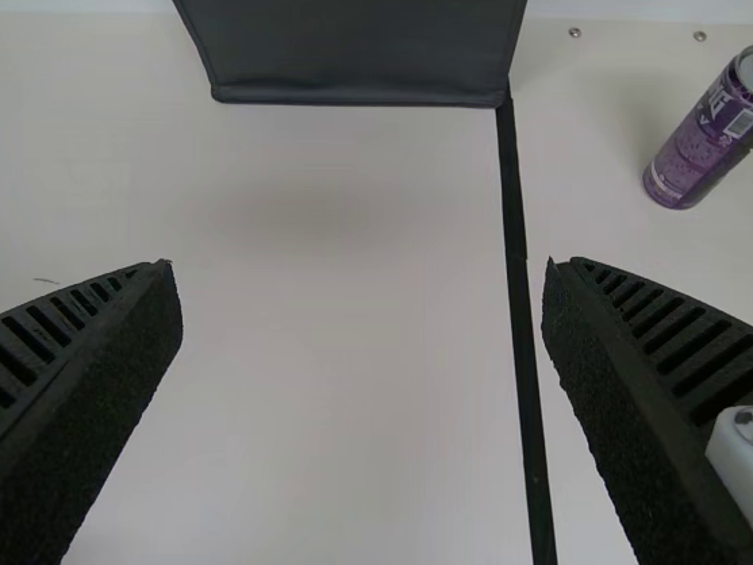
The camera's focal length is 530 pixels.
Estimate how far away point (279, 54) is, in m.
0.491
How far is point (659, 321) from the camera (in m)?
0.091
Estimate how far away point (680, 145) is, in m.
0.442
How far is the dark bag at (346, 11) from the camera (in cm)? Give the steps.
Real size ~ 29.0 cm
Edge pixels: (180, 11), (522, 11)
Size in pixels = 522 - 180 = 342 px
Distance = focal length * real size / size in pixels = 530 * 29.0 / 342 = 44.9 cm
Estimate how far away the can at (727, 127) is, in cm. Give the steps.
Real size ~ 5.3 cm
Edge pixels: (700, 100), (750, 150)
Size in pixels = sqrt((750 - 700)**2 + (150 - 100)**2) = 71 px
Distance = focal length * real size / size in pixels = 530 * 5.3 / 71 = 39.6 cm
